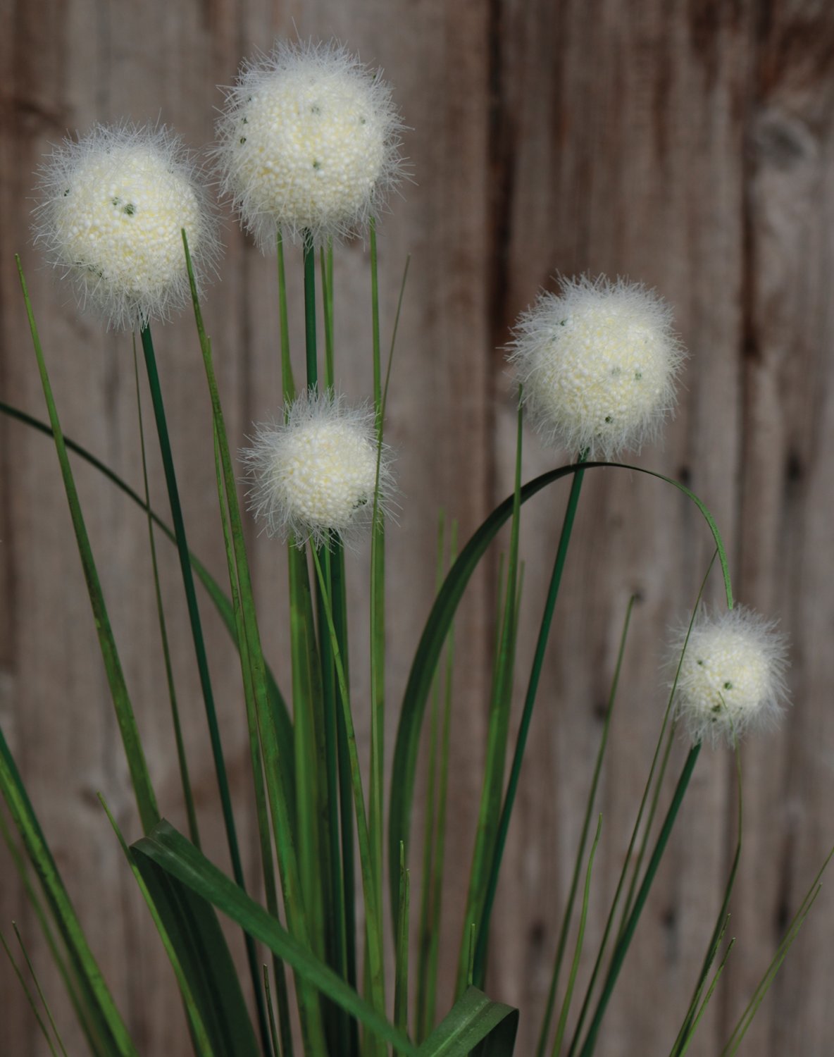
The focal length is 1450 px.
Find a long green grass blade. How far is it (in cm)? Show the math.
Location: (496, 755)
Edge pixels: (475, 983), (517, 412)
Apparent span = √((517 - 475)² + (983 - 412)²) = 573 px
Real span ≈ 18.8 cm
Depth = focal length · real span / apparent span = 1450 · 18.8 / 573 = 47.6 cm
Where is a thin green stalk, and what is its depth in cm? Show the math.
Location: (378, 598)
Edge pixels: (373, 223), (378, 926)
Apparent span = √((378 - 373)² + (926 - 223)²) = 703 px
Real span ≈ 22.1 cm
Depth = focal length · real span / apparent span = 1450 · 22.1 / 703 = 45.6 cm
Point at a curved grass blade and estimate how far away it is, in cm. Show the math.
Location: (95, 602)
Edge pixels: (19, 260), (150, 826)
Apparent span = √((150 - 19)² + (826 - 260)²) = 581 px
Real span ≈ 17.4 cm
Depth = focal length · real span / apparent span = 1450 · 17.4 / 581 = 43.4 cm
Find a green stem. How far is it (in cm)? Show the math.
Location: (527, 706)
Edge pixels: (476, 960), (582, 456)
Apparent span = √((582 - 476)² + (960 - 456)²) = 515 px
Real span ≈ 16.1 cm
Depth = focal length · real span / apparent span = 1450 · 16.1 / 515 = 45.3 cm
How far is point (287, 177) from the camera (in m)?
0.399
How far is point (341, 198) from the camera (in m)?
0.404
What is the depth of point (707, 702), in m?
0.456
